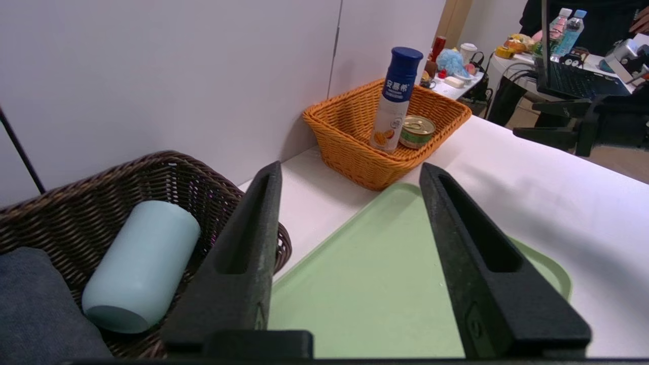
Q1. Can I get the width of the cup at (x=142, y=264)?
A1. Roughly 7.0 cm

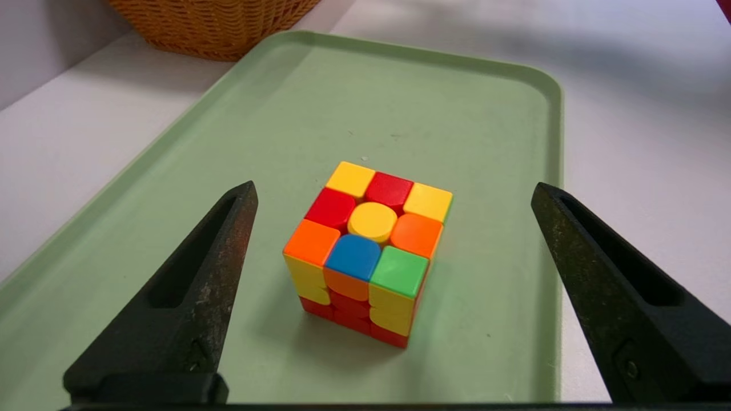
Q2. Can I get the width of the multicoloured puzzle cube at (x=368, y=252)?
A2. Roughly 5.5 cm

